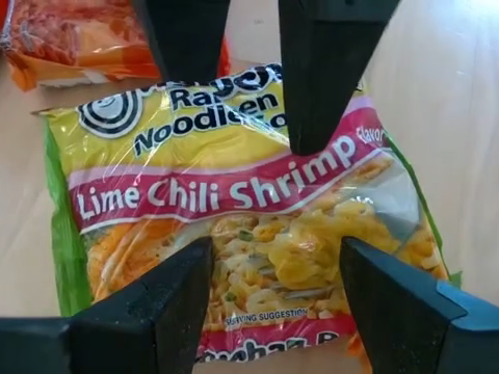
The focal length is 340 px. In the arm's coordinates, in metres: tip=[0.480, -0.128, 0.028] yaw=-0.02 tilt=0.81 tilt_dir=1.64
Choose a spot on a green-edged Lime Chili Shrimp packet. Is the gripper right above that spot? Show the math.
Green-edged Lime Chili Shrimp packet: pixel (240, 208)
Spot straight below the gripper: (274, 253)
Offset right in the picture ≈ -0.010 m
Offset up in the picture ≈ 0.015 m
Picture right, in the arm's axes = (cos(yaw), sin(yaw)) = (cos(-0.02), sin(-0.02)) = (1.000, -0.020)
Picture up, in the arm's axes = (-sin(yaw), cos(yaw)) = (0.020, 1.000)
Move = offset right × picture right + offset up × picture up = -0.010 × (1.000, -0.020) + 0.015 × (0.020, 1.000) = (-0.010, 0.015) m
New position = tip + move = (0.480, -0.128) + (-0.010, 0.015) = (0.470, -0.113) m
Length of the move = √((-0.010)² + 0.015²) = 0.018 m
Lined up (within 0.02 m)? 0.018 < 0.02, so yes
